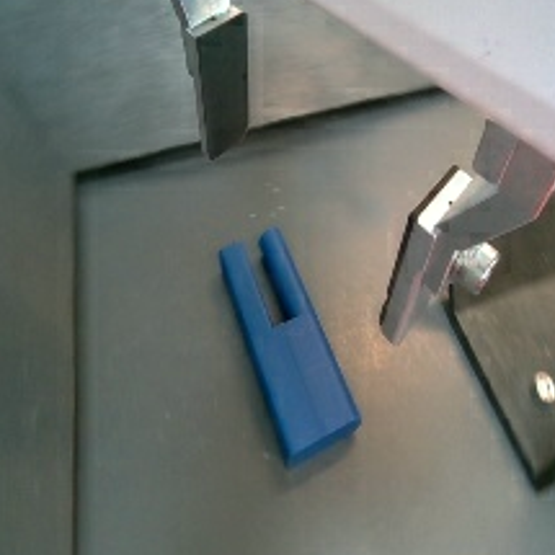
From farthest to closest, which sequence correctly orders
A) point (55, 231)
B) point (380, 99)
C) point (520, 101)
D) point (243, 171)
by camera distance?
point (380, 99), point (243, 171), point (55, 231), point (520, 101)

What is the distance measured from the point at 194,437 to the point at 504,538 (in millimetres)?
147

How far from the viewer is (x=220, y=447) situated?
0.195 m

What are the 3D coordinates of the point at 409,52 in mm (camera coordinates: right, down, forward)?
(24, -31, 74)

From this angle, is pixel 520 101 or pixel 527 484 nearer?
pixel 520 101

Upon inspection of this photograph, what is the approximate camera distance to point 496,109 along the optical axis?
0.066m

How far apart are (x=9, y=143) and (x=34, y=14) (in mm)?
70

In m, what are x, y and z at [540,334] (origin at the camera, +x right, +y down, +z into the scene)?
(0.145, 0.023, 0.220)

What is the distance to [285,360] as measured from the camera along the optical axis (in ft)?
0.662

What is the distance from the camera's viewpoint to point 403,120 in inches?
12.55

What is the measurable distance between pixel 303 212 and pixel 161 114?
0.110 meters

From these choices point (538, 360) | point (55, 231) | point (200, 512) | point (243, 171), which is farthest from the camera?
point (243, 171)

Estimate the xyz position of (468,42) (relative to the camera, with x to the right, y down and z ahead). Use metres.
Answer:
(0.031, -0.028, 0.066)

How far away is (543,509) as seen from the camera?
184 mm

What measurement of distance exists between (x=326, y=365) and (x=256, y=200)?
0.110 m

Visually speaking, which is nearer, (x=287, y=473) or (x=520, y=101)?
(x=520, y=101)

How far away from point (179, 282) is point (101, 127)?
102 millimetres

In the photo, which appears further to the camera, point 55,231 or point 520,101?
point 55,231

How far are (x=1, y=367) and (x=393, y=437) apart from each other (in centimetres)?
18.3

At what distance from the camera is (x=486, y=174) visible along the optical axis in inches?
3.66

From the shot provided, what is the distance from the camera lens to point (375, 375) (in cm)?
21.5

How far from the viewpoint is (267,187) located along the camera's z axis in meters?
0.280

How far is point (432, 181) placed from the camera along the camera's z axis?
0.287 metres
